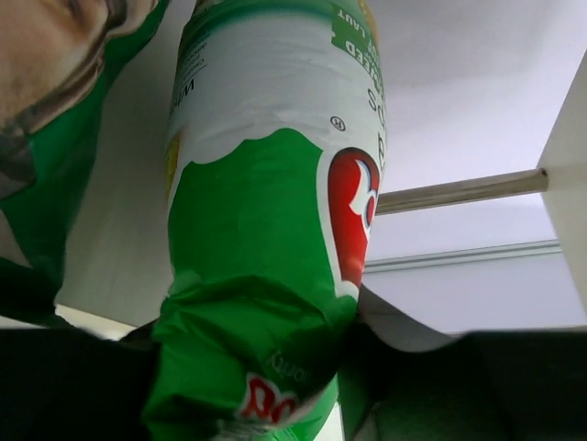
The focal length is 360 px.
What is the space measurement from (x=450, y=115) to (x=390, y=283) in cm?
60.5

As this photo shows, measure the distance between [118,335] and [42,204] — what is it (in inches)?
3.47

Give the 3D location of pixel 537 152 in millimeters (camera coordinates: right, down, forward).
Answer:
(390, -114, 568)

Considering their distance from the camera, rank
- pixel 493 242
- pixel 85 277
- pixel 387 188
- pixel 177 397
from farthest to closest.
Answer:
1. pixel 493 242
2. pixel 387 188
3. pixel 85 277
4. pixel 177 397

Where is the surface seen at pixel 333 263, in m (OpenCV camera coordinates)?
(0.009, 0.010, 0.088)

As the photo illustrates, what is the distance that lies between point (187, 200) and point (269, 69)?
0.045 metres

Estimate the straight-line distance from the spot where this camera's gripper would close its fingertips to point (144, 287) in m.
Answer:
0.078

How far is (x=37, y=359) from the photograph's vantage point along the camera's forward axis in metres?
0.032

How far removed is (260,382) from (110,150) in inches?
5.51

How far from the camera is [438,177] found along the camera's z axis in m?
0.635

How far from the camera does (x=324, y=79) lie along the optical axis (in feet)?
0.345

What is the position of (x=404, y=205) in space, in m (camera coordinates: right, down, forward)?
(0.122, -0.021, 0.397)

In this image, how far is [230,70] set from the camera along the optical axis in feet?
0.343

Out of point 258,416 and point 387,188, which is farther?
point 387,188

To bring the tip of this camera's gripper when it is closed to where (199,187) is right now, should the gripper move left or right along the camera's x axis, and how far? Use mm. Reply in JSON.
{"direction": "left", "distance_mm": 22}

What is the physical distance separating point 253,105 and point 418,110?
0.446 m

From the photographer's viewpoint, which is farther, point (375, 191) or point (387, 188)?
point (387, 188)

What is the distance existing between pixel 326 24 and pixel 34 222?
10.2 cm

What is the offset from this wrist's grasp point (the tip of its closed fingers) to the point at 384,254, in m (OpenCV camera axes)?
(0.249, 0.064, 0.835)

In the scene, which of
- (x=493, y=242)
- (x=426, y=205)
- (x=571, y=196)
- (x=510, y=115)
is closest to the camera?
(x=571, y=196)

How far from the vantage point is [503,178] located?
14.65 inches

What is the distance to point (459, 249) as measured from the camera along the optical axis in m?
0.950

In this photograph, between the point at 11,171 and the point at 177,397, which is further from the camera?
the point at 11,171

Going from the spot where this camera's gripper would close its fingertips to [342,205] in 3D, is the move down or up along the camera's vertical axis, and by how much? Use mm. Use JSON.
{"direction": "up", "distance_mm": 24}

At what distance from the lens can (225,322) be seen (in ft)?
0.241

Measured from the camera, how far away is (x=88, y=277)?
14.6 centimetres

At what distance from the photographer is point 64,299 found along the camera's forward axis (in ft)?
0.441
